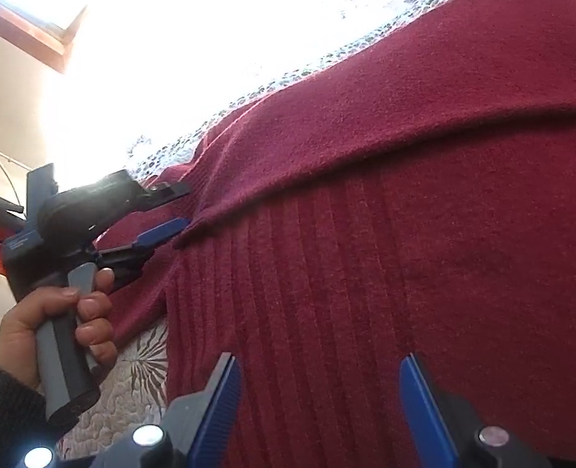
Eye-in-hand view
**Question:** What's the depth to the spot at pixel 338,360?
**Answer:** 8.3 inches.

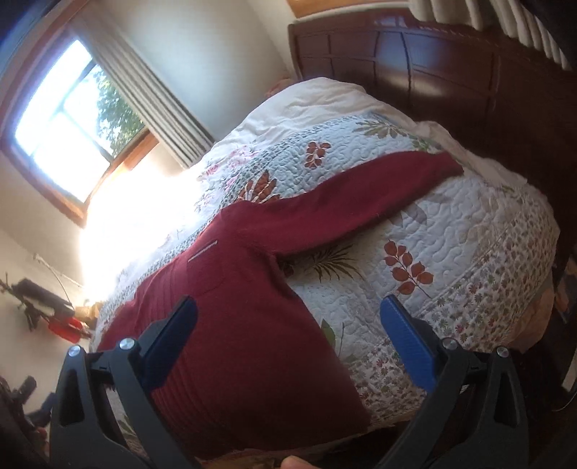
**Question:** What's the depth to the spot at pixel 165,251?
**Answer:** 37.8 inches.

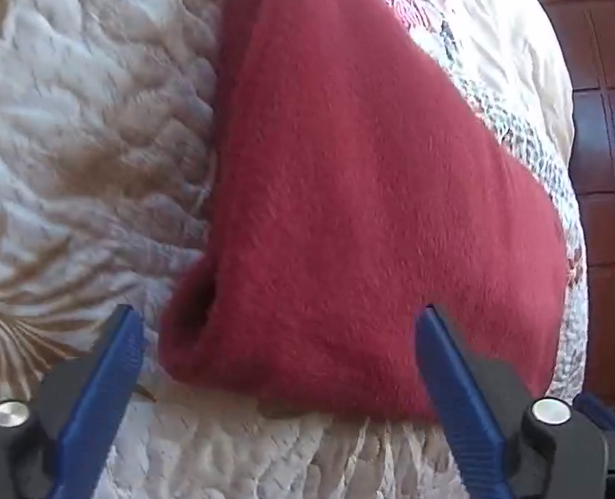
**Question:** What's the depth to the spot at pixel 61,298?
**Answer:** 6.2 inches.

